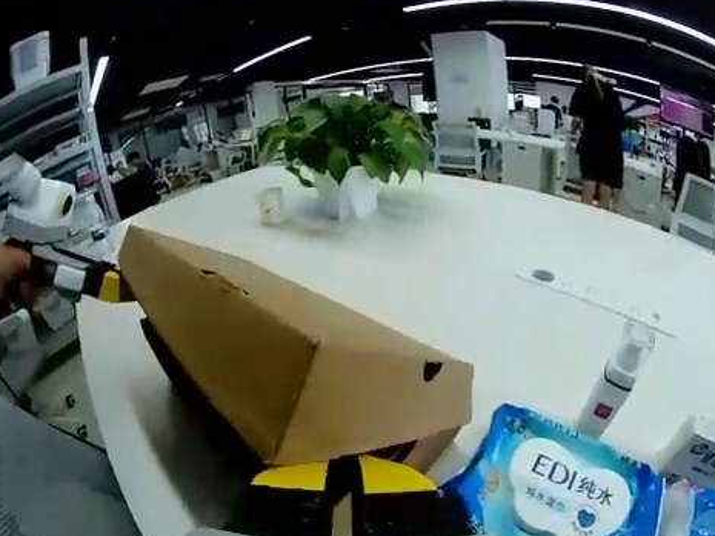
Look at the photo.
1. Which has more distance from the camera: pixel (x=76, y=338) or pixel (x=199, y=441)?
My answer is pixel (x=76, y=338).
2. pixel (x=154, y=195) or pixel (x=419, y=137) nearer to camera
That's pixel (x=419, y=137).
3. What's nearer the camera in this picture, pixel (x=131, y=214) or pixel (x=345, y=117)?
Pixel (x=345, y=117) is nearer.
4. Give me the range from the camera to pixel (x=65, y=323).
It's about 165 centimeters away.
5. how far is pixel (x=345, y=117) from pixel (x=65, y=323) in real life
245 centimeters
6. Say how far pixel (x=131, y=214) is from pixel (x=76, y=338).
Straight line: 112 centimeters.
